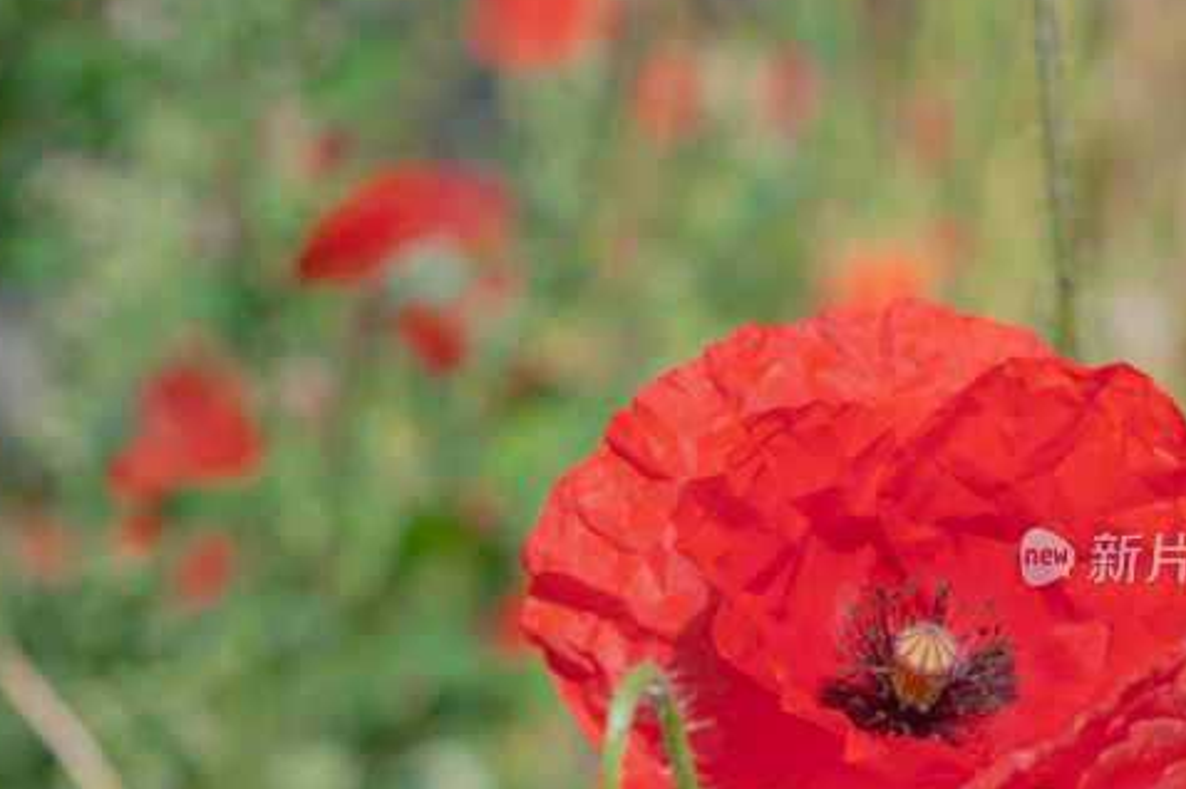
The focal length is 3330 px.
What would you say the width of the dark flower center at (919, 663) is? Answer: Approximately 1.5 cm.
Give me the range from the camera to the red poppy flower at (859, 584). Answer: Approximately 27.5 cm.
